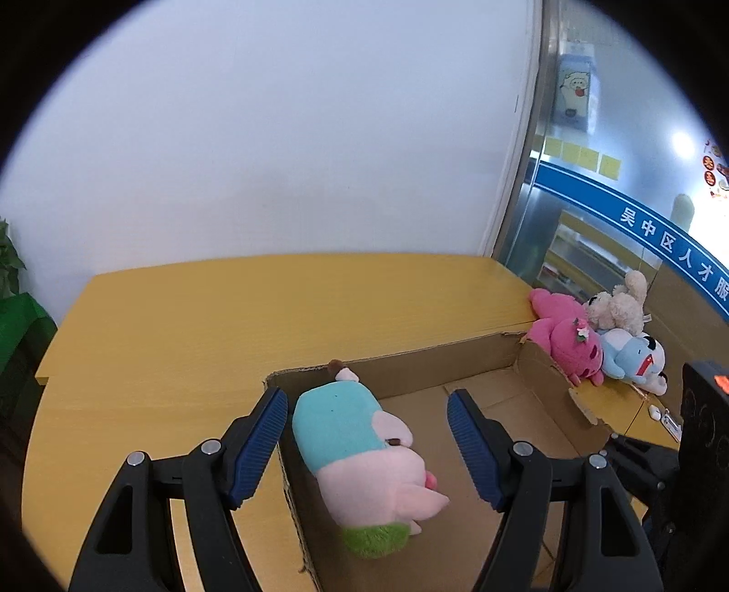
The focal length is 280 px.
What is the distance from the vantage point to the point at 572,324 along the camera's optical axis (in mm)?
463

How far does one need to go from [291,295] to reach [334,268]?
0.164m

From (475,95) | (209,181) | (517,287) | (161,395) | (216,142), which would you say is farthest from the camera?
(517,287)

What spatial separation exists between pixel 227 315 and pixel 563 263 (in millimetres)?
1014

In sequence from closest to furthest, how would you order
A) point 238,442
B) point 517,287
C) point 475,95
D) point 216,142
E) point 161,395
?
point 238,442, point 161,395, point 216,142, point 475,95, point 517,287

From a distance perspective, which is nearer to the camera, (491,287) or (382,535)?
(382,535)

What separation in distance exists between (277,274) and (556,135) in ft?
3.432

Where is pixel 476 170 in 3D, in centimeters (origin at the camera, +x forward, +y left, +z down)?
(77.9, -36.2, -47.7)

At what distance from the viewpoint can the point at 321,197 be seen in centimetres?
67.4

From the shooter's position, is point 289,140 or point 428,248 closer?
point 289,140

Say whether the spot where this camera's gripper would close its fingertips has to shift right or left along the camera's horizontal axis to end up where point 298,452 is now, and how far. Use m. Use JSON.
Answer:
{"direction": "left", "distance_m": 0.080}

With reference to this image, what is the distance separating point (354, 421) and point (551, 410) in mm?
365

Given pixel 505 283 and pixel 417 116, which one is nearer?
pixel 417 116

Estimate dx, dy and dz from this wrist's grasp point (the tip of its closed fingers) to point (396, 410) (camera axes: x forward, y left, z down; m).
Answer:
(0.238, -0.042, 0.096)

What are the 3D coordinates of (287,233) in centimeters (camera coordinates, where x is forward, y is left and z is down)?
(69.9, 20.9, -21.6)

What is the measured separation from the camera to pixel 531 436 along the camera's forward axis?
0.348m

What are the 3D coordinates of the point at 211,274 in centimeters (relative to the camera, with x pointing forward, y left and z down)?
(57.8, 36.0, -9.6)

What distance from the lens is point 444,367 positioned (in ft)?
1.322

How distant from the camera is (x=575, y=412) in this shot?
33.9cm

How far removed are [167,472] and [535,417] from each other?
1.584 feet

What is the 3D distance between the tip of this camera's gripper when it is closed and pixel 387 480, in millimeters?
121

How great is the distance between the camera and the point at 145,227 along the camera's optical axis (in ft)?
1.700

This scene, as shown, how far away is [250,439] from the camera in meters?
0.080

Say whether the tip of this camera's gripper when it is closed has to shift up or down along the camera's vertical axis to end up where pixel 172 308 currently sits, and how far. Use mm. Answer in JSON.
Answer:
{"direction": "up", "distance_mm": 49}

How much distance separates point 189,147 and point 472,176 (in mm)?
824

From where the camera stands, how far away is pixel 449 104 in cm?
61.3

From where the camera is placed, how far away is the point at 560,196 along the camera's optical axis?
0.740m
